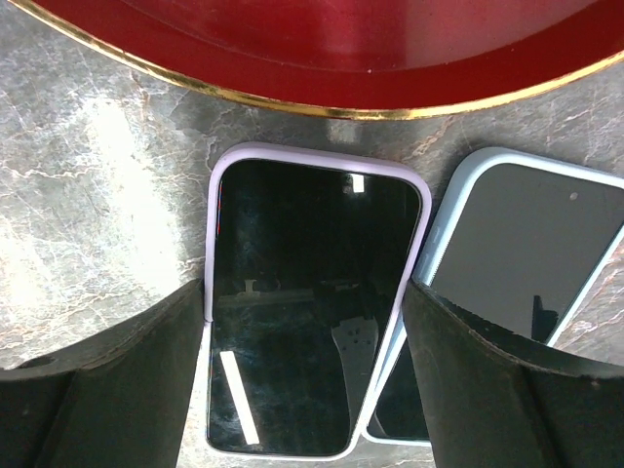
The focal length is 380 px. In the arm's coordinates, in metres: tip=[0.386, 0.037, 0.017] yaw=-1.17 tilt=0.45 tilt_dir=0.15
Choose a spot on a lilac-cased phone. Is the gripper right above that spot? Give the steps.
Lilac-cased phone: pixel (312, 292)
Spot straight below the gripper: (305, 288)
Gap right in the image ≈ 0.002 m
Gap up in the image ≈ 0.000 m
Image right, in the arm's axes = (cos(yaw), sin(yaw)) = (cos(-1.17), sin(-1.17)) = (0.390, -0.921)
Image up, in the arm's axes = (-sin(yaw), cos(yaw)) = (0.921, 0.390)
Move = gap right × image right + gap up × image up = 0.002 × (0.390, -0.921) + 0.000 × (0.921, 0.390) = (0.001, -0.002) m
New position = tip + move = (0.386, 0.037) + (0.001, -0.002) = (0.387, 0.035) m
Distance to move = √(0.001² + (-0.002)²) = 0.002 m
Lined up (within 0.02 m)? 0.002 < 0.02, so yes
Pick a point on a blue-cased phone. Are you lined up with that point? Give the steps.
Blue-cased phone: pixel (517, 253)
Spot straight below the gripper: (305, 288)
Gap right in the image ≈ 0.083 m
Gap up in the image ≈ 0.012 m
Image right, in the arm's axes = (cos(yaw), sin(yaw)) = (cos(-1.17), sin(-1.17)) = (0.390, -0.921)
Image up, in the arm's axes = (-sin(yaw), cos(yaw)) = (0.921, 0.390)
Move = gap right × image right + gap up × image up = 0.083 × (0.390, -0.921) + 0.012 × (0.921, 0.390) = (0.043, -0.072) m
New position = tip + move = (0.386, 0.037) + (0.043, -0.072) = (0.429, -0.035) m
Distance to move = √(0.043² + (-0.072)²) = 0.084 m
Lined up (within 0.02 m)? 0.084 ≥ 0.02, so no
